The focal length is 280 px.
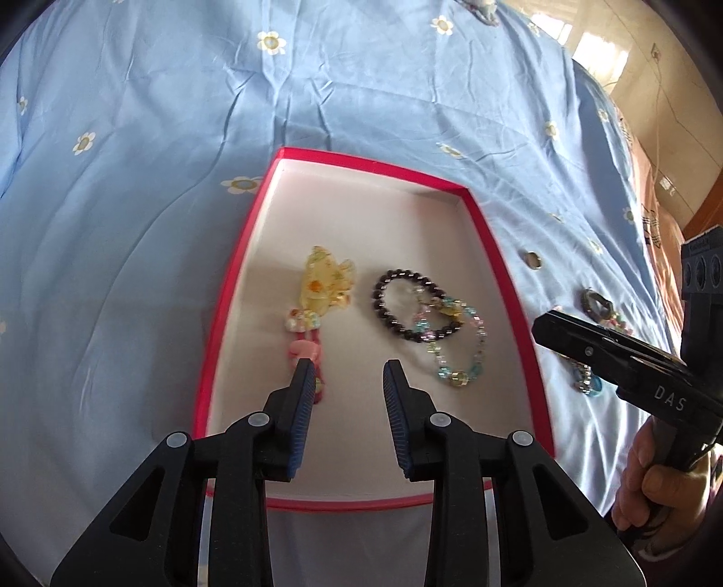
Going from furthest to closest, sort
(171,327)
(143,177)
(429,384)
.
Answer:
(143,177) > (429,384) > (171,327)

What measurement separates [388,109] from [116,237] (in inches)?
16.16

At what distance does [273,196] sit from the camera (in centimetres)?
23.7

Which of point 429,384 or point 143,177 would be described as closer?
point 429,384

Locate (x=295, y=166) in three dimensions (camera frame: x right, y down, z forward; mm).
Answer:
(-54, -134, 259)

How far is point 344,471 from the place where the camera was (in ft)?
0.427

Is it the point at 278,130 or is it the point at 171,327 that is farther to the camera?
the point at 278,130

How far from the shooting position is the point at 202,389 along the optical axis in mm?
115

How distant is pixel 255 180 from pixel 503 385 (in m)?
0.286

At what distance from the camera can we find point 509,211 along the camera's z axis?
0.305 m

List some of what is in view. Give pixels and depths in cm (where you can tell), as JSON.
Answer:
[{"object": "pastel crystal bracelet", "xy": [457, 357]}, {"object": "pink clip", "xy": [305, 350], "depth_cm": 15.4}, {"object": "red box", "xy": [493, 252], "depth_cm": 23.3}, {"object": "dark bead bracelet", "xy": [389, 311]}]

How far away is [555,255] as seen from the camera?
292mm

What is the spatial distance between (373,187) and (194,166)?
206 millimetres

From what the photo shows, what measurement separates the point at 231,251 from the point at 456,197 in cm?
24.5

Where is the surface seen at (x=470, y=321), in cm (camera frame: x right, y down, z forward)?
(9.7, 1.9, 20.6)

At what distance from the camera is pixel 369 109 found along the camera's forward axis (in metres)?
0.361

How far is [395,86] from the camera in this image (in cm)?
36.2

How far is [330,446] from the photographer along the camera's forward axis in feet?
0.449
